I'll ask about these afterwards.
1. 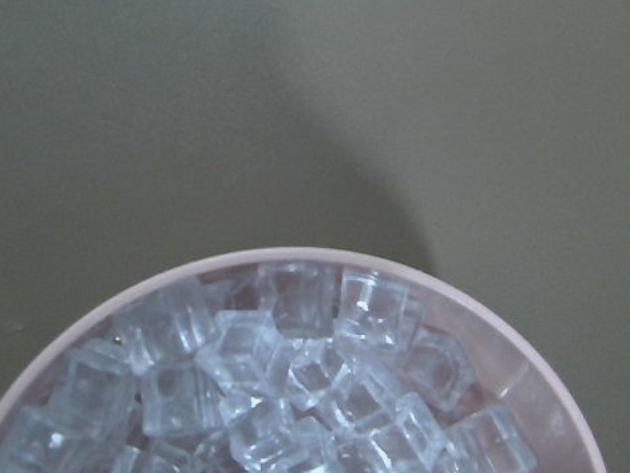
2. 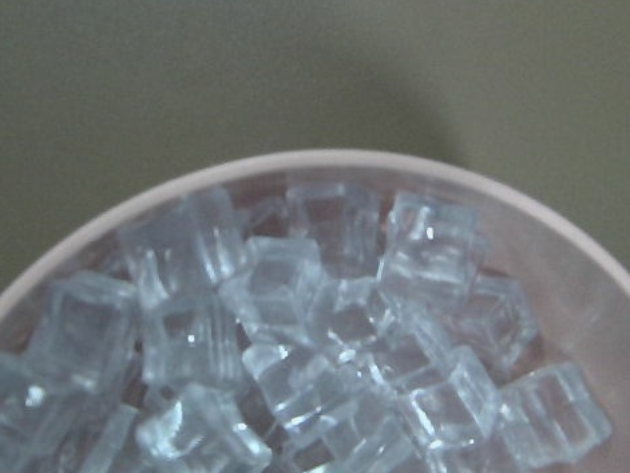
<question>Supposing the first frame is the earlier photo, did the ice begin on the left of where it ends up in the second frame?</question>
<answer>yes</answer>
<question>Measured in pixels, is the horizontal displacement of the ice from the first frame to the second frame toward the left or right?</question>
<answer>right</answer>
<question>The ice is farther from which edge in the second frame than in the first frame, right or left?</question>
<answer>left</answer>
